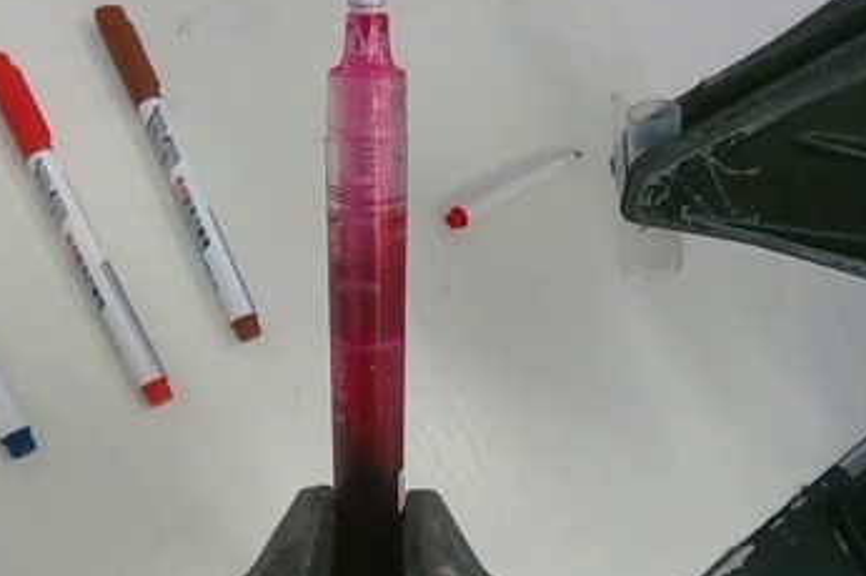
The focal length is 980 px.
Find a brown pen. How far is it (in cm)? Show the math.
Position in the image: (123, 41)
Edge pixels: (107, 5), (252, 338)
Apparent size = √((252 - 107)² + (338 - 5)²) = 363 px
Actual size ≈ 14.1 cm
Distance from the camera = focal length · actual size / apparent size = 980 · 14.1 / 363 = 38.1 cm
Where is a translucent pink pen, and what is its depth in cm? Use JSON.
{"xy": [366, 111], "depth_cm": 10.8}
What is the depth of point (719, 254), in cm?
48.4
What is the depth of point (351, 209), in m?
0.11
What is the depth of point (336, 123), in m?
0.11
